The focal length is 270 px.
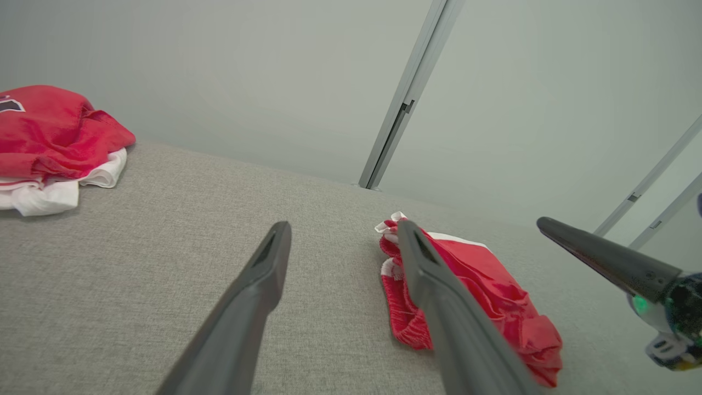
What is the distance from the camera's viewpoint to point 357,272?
0.263m

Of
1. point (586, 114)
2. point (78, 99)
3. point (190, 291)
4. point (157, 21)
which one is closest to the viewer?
point (190, 291)

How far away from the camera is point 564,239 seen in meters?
0.180

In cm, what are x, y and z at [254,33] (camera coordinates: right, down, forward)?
(-19.7, -32.3, 54.8)

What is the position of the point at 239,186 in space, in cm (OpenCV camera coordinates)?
(-13.6, -0.7, 33.2)

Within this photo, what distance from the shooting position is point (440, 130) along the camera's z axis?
29.39 inches

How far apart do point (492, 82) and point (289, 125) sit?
529 millimetres

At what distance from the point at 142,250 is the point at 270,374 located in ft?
0.447

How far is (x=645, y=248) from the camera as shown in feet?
2.944

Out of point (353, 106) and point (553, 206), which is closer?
point (353, 106)

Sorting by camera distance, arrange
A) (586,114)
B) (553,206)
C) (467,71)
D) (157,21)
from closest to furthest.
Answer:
(157,21) → (467,71) → (586,114) → (553,206)

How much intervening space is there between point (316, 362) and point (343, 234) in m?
0.145

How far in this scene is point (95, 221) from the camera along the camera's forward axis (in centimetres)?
21.4

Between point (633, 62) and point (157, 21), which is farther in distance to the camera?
point (633, 62)

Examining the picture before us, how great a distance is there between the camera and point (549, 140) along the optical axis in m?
0.808

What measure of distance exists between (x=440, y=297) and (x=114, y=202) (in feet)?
0.956

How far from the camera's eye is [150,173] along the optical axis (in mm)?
298

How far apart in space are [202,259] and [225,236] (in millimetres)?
34

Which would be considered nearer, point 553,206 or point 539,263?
point 539,263

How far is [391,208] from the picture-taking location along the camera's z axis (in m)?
0.421

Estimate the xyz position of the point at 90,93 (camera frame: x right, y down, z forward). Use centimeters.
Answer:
(-53.8, -20.4, 53.7)

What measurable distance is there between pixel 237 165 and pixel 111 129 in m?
0.148

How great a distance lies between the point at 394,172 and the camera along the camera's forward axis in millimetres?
793
